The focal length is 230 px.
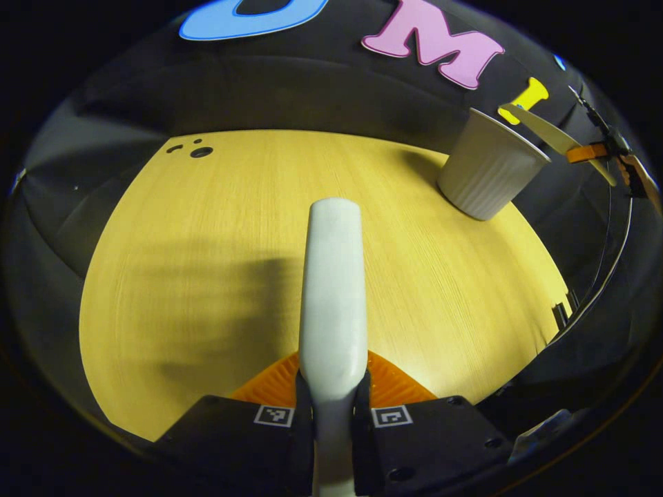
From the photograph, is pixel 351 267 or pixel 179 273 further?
pixel 179 273

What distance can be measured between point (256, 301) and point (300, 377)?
13.8 centimetres

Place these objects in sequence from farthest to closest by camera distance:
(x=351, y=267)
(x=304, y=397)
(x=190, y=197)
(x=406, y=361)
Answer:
1. (x=190, y=197)
2. (x=406, y=361)
3. (x=351, y=267)
4. (x=304, y=397)

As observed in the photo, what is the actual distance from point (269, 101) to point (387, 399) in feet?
1.886

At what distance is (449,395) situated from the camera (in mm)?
182

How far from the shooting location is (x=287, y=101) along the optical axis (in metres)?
0.392

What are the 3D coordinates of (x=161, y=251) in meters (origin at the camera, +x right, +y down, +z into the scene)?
(-0.221, 0.003, 0.226)

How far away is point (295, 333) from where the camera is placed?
208mm

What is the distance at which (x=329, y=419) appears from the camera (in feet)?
0.263

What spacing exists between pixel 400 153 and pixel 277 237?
448 millimetres

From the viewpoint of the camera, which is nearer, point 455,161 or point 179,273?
point 179,273

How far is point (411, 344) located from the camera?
0.727 ft

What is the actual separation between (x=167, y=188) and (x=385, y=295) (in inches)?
15.61

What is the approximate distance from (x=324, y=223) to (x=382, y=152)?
46.1cm

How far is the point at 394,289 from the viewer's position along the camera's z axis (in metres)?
0.264

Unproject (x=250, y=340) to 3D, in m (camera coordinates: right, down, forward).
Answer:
(-0.081, 0.104, 0.193)

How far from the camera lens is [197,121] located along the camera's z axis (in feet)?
1.235

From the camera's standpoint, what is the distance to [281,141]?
0.439 meters

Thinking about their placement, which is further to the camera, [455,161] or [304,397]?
[455,161]

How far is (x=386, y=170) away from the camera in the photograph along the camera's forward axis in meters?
0.442

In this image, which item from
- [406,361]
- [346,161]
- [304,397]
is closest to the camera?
[304,397]

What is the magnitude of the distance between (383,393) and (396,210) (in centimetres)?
32.7

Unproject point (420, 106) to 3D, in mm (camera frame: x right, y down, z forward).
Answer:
(227, -409, 417)
